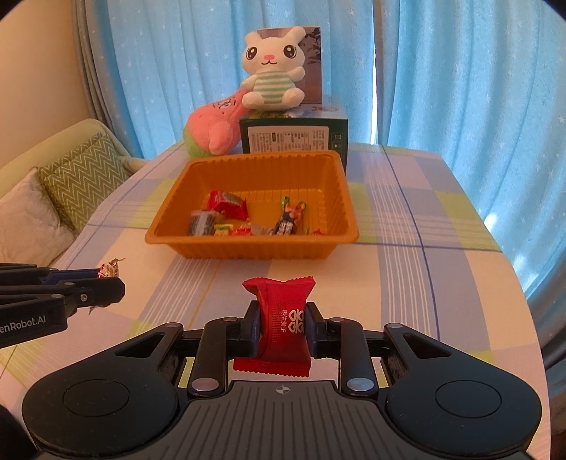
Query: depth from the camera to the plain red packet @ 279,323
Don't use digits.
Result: one hundred twenty-four millimetres
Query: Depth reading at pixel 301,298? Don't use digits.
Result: one hundred thirty-five millimetres
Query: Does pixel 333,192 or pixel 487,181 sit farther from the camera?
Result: pixel 487,181
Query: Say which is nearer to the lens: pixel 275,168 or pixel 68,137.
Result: pixel 275,168
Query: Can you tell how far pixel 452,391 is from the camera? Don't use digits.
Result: forty-seven millimetres
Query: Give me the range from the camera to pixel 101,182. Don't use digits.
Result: nine hundred fifty-three millimetres
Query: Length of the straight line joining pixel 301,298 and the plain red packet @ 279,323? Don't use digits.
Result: nineteen millimetres
